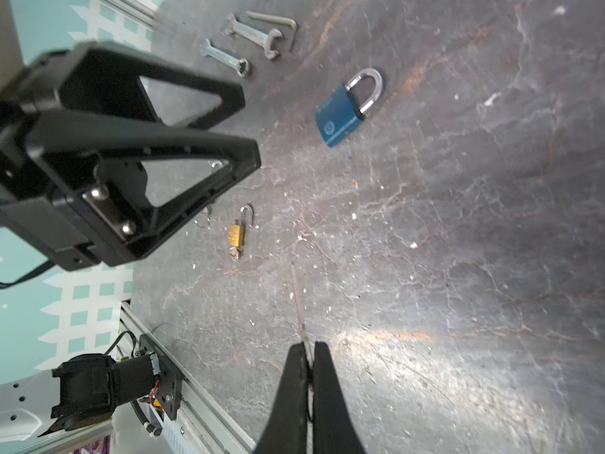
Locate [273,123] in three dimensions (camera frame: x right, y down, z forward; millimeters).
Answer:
(-32, -111, 288)

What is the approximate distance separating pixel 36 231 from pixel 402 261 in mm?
196

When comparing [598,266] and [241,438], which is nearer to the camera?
[598,266]

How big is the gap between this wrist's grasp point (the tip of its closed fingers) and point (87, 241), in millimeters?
111

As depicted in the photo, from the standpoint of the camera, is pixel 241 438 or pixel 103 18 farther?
pixel 103 18

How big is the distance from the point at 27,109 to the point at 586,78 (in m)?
0.26

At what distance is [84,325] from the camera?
65.8 cm

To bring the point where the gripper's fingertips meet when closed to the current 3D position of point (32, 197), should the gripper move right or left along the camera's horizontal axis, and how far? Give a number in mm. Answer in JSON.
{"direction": "left", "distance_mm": 104}

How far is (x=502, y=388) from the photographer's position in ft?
0.46

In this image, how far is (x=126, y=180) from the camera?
0.12m

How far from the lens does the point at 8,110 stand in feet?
0.35

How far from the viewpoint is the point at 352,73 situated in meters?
0.22

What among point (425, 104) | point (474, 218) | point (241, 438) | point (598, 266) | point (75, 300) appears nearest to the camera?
point (598, 266)

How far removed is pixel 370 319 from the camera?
19.7 centimetres

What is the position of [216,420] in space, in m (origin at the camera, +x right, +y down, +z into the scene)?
(-0.112, 0.238, 0.347)

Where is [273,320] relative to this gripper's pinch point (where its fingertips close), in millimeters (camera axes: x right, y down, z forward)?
(-32, 45, 178)

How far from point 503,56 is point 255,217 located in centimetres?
25.4

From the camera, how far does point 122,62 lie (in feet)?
0.47

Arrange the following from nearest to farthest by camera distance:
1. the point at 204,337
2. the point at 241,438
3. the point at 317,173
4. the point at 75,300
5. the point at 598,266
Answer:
the point at 598,266
the point at 317,173
the point at 241,438
the point at 204,337
the point at 75,300

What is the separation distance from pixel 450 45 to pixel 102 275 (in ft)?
2.73

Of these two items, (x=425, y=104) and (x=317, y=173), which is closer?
(x=425, y=104)

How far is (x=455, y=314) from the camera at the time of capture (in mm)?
156

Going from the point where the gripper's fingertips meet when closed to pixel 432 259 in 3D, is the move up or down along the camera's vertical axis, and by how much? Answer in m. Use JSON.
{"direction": "up", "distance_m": 0.027}

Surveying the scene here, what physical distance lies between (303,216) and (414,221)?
109mm

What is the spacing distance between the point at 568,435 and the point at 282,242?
225 mm

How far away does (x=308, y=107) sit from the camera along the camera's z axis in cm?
25.2

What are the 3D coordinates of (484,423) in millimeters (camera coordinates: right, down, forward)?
(104, 105, 145)
